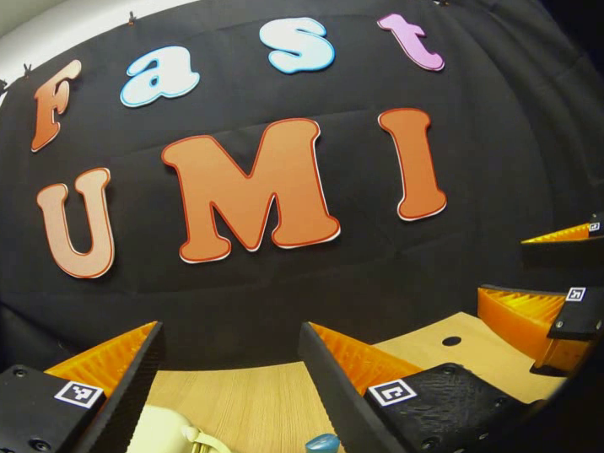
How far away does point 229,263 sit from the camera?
23.05 inches

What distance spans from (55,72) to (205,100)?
613 millimetres

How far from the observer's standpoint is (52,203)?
1.693ft

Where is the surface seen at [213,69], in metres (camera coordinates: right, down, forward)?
(-0.202, -0.462, 0.561)

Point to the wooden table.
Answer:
(241,416)

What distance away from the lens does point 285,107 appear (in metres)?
0.562

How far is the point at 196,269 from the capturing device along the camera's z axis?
579 mm

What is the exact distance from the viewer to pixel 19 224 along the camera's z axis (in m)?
0.491

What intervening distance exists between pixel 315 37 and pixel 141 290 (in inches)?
35.14

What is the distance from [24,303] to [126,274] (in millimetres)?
486

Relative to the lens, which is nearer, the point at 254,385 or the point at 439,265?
the point at 254,385

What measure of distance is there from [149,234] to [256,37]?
66.5cm

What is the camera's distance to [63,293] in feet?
1.794

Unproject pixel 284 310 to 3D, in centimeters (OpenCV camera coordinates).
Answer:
(-3.2, 22.4, 61.3)

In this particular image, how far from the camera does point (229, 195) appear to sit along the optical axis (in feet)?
1.836

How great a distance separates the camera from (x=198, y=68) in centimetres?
56.6
